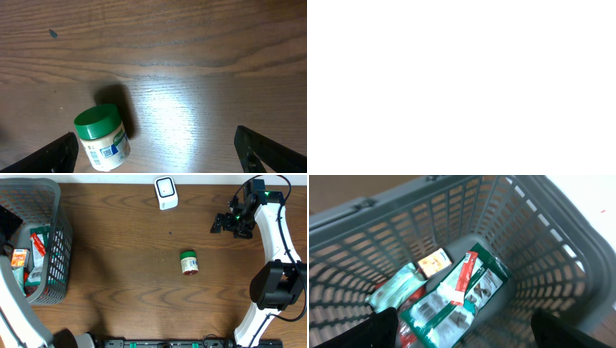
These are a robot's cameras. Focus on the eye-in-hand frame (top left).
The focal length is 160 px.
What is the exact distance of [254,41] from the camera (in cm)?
17.8

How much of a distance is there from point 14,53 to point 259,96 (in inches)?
15.84

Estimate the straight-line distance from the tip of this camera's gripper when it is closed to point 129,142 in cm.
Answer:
20.7

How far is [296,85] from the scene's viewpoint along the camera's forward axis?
18.3 centimetres

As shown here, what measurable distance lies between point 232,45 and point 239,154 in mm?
137

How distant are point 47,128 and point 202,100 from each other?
32.6 cm

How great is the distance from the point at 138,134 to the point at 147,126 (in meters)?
0.025

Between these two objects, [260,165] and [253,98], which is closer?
[260,165]

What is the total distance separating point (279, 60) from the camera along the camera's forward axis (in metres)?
0.178

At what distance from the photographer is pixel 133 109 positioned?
0.840 feet

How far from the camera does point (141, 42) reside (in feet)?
0.697

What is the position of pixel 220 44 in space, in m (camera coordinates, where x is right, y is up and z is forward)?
(0.083, 0.050, 0.188)

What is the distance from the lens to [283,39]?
0.558 feet

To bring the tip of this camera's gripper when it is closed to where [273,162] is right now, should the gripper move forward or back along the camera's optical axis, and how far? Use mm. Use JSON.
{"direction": "back", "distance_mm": 29}

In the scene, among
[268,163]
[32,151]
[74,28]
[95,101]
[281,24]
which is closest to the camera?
[268,163]

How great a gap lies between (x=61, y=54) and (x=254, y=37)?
276 millimetres

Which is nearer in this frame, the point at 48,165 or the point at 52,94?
the point at 48,165

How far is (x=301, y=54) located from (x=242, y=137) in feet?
0.513

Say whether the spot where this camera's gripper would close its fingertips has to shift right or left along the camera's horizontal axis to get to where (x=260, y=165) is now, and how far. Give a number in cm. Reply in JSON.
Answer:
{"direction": "right", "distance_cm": 5.7}

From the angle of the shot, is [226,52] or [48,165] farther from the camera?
[226,52]

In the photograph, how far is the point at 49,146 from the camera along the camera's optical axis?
0.243ft

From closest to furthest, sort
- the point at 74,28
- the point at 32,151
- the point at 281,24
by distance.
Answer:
the point at 281,24, the point at 74,28, the point at 32,151

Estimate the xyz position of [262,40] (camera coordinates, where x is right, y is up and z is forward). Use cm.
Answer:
(12.6, 5.1, 17.6)

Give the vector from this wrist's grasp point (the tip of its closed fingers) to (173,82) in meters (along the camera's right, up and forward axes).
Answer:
(0.031, 0.040, 0.126)

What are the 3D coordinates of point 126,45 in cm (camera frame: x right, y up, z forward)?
(-3.5, 5.7, 21.9)

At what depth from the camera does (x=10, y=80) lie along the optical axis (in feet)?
1.006

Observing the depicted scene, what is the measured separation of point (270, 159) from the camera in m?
0.067
